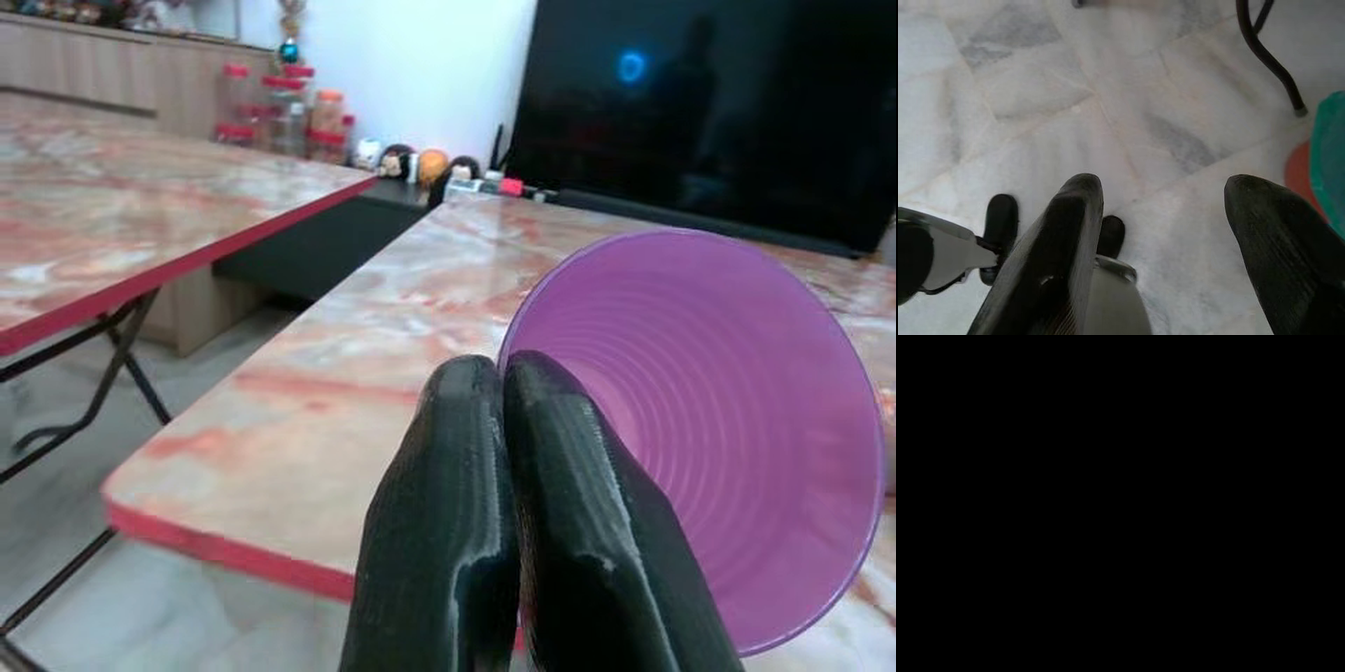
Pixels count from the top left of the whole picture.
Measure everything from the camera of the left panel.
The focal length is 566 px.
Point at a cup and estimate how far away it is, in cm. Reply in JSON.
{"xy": [712, 419], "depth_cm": 13.9}
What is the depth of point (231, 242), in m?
0.60
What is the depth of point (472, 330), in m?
0.46
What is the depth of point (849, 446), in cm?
10.9
